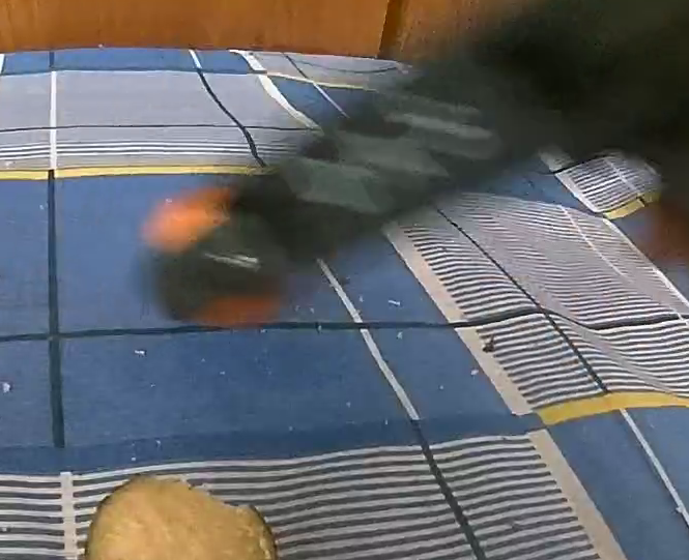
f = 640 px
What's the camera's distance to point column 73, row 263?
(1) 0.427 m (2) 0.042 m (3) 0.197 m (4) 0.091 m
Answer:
(3)
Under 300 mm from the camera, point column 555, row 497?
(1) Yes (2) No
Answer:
(1)
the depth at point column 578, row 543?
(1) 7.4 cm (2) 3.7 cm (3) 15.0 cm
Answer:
(3)
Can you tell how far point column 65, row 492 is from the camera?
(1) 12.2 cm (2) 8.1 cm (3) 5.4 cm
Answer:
(1)
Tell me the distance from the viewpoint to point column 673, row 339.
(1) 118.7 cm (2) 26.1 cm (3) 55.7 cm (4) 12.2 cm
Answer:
(2)
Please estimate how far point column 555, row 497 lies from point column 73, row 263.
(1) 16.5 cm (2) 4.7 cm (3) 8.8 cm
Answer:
(1)
